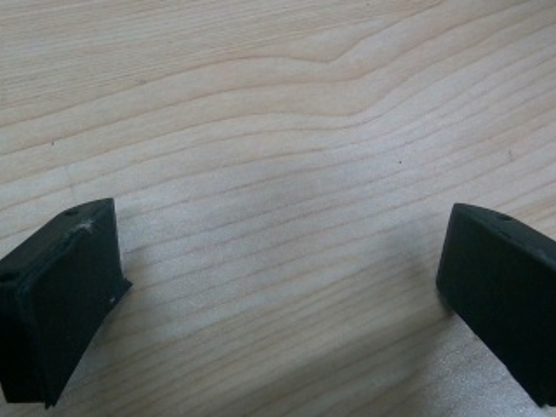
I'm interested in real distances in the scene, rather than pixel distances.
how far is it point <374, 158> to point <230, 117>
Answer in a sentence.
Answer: The actual distance between point <374, 158> and point <230, 117> is close to 50 millimetres.
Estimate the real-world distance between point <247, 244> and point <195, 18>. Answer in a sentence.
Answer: The straight-line distance between point <247, 244> and point <195, 18> is 96 millimetres.
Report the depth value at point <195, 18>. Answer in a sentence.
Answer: The distance between the lens and point <195, 18> is 147 millimetres.
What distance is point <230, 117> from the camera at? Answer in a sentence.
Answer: The estimated depth of point <230, 117> from the camera is 128 millimetres.
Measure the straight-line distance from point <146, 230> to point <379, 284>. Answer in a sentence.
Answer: Point <146, 230> and point <379, 284> are 70 millimetres apart.
